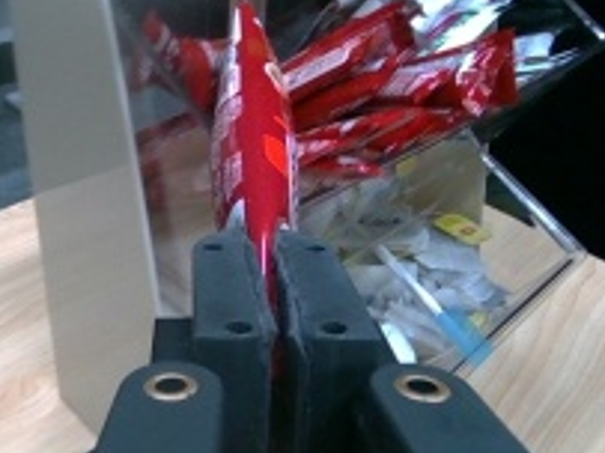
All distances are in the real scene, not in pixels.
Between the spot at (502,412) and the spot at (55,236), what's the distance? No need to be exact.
around 29 centimetres
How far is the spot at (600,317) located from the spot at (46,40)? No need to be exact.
around 44 centimetres
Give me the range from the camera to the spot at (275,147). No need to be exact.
around 14 centimetres
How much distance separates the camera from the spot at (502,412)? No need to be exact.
around 41 centimetres
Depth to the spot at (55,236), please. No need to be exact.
around 29 centimetres
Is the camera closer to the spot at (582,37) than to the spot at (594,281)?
yes
